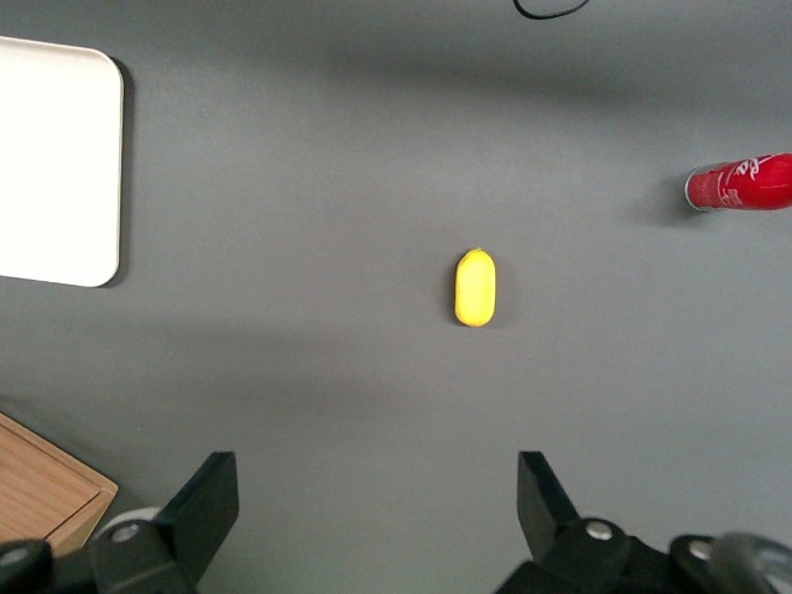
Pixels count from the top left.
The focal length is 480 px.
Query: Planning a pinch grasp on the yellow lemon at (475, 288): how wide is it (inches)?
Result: About 1.9 inches, judging by the image.
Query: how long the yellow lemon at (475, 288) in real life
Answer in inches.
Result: Roughly 3.5 inches at its longest.
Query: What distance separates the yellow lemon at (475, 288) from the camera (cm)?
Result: Maybe 51.8 centimetres.
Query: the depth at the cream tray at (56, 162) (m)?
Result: Somewhere near 0.544 metres.
